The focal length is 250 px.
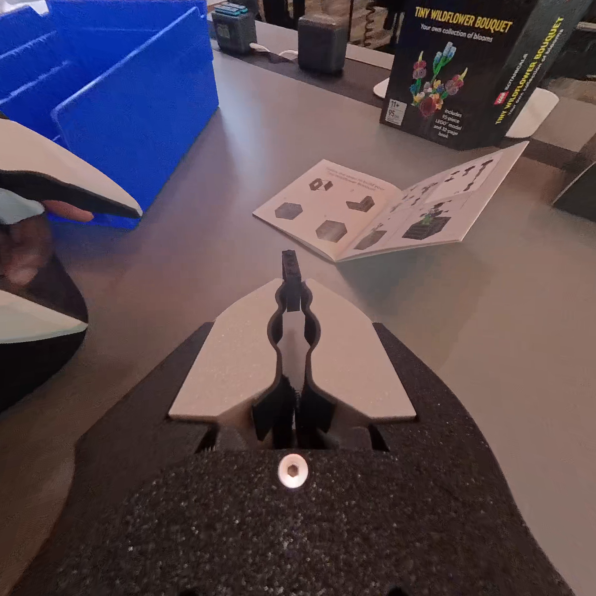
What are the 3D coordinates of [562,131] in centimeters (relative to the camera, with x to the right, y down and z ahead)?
(33.6, -21.1, 31.7)

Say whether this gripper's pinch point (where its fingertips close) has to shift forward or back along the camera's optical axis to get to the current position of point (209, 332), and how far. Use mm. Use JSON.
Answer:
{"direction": "back", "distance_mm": 55}

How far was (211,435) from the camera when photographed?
0.06 metres

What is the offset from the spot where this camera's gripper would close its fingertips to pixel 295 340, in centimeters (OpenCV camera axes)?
(0.0, 3.9, 3.7)

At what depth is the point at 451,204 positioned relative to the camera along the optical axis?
6.54 inches

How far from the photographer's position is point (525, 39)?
0.717ft

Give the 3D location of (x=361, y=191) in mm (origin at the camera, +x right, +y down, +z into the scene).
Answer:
(66, -111, 260)

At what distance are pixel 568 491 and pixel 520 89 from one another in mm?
346

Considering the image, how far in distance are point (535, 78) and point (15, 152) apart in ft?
1.34

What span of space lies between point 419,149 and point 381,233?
0.19m

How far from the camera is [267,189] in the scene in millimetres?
273

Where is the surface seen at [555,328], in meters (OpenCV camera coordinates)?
(0.188, 0.022, 0.182)

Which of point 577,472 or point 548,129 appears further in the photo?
point 548,129

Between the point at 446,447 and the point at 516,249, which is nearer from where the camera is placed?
the point at 446,447

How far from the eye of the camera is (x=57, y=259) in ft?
0.73

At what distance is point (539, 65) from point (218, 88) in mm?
418

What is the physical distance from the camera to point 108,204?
0.358 feet

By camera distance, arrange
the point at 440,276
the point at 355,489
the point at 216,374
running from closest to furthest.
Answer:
the point at 355,489, the point at 216,374, the point at 440,276

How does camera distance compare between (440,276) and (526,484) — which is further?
(440,276)

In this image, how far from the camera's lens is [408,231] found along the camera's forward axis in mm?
169

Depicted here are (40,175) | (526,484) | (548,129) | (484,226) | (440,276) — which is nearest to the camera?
(40,175)

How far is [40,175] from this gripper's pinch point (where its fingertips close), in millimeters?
116

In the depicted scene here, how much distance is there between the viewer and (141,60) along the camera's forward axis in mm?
207

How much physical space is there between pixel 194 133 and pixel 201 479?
0.38 metres

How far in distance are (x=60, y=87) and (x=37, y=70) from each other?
25mm

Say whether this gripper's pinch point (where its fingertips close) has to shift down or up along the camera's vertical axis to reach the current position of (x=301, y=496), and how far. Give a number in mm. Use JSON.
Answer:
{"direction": "down", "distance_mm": 45}

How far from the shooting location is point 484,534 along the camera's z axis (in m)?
0.04
